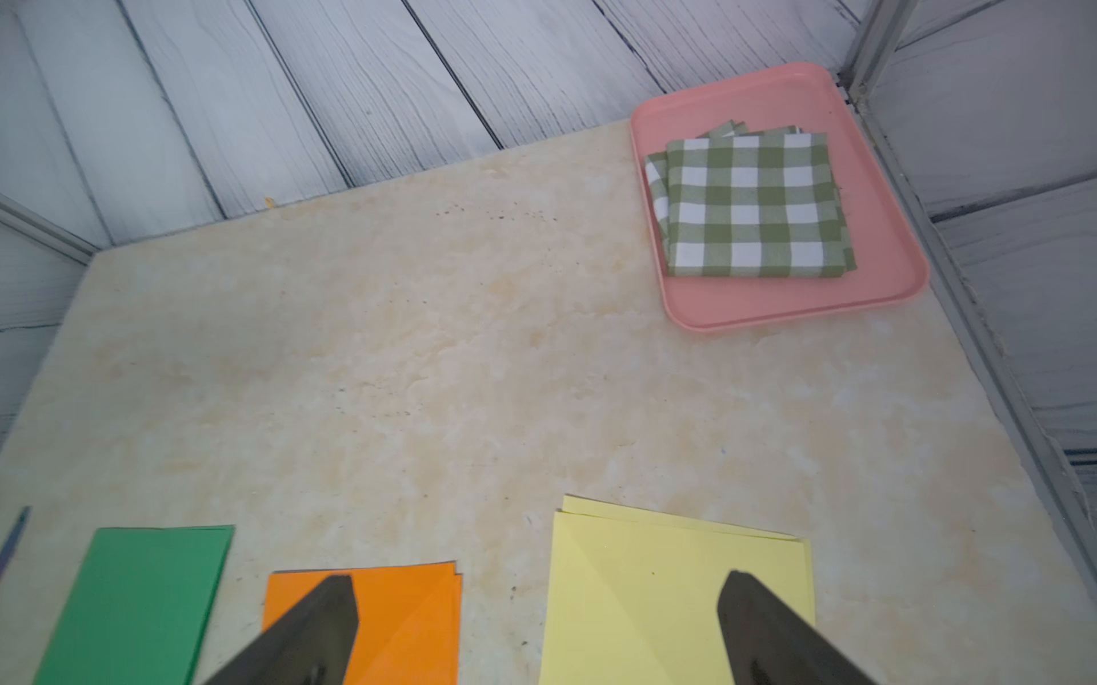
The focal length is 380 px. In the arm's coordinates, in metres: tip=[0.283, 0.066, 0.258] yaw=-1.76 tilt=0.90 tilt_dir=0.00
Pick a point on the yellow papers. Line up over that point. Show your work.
Yellow papers: pixel (641, 592)
Spot straight below the gripper: (612, 554)
Offset right in the picture ≈ 0.021 m
Offset up in the picture ≈ -0.024 m
Picture right, in the arm's axes = (cos(yaw), sin(yaw)) = (cos(-1.76), sin(-1.76)) = (-0.188, -0.982)
Picture up, in the arm's axes = (-sin(yaw), cos(yaw)) = (0.982, -0.188)
Move = offset right × picture right + offset up × picture up = 0.021 × (-0.188, -0.982) + (-0.024) × (0.982, -0.188) = (-0.028, -0.016) m
Target = tip + move = (0.283, 0.066) + (-0.028, -0.016) = (0.255, 0.050) m
Distance to move = √((-0.028)² + (-0.016)²) = 0.032 m
Lined up to begin with (within 0.02 m)? 0.032 ≥ 0.02, so no
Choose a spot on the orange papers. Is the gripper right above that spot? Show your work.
Orange papers: pixel (410, 617)
Spot straight below the gripper: (612, 554)
Offset right in the picture ≈ -0.173 m
Offset up in the picture ≈ -0.046 m
Picture right, in the arm's axes = (cos(yaw), sin(yaw)) = (cos(-1.76), sin(-1.76)) = (-0.188, -0.982)
Picture up, in the arm's axes = (-sin(yaw), cos(yaw)) = (0.982, -0.188)
Move = offset right × picture right + offset up × picture up = -0.173 × (-0.188, -0.982) + (-0.046) × (0.982, -0.188) = (-0.013, 0.179) m
Target = tip + move = (0.283, 0.066) + (-0.013, 0.179) = (0.270, 0.245) m
Distance to move = √((-0.013)² + 0.179²) = 0.179 m
Lined up (within 0.02 m)? 0.179 ≥ 0.02, so no
